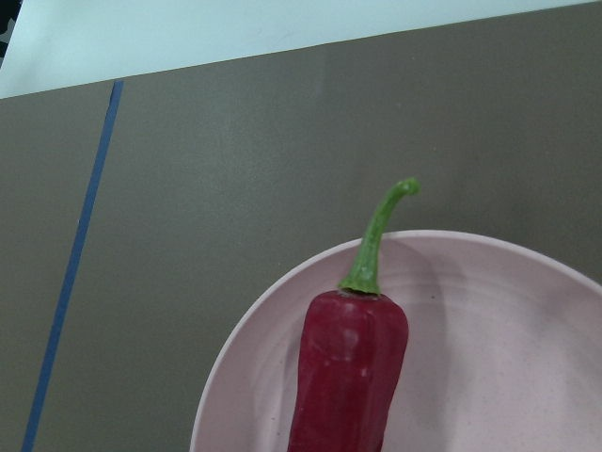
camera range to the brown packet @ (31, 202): Brown packet not found
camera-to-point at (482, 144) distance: 21.2cm
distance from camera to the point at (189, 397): 24.4cm
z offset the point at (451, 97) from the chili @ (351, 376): 6.0cm
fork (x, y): No fork in view
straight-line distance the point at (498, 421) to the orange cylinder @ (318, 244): Not in view
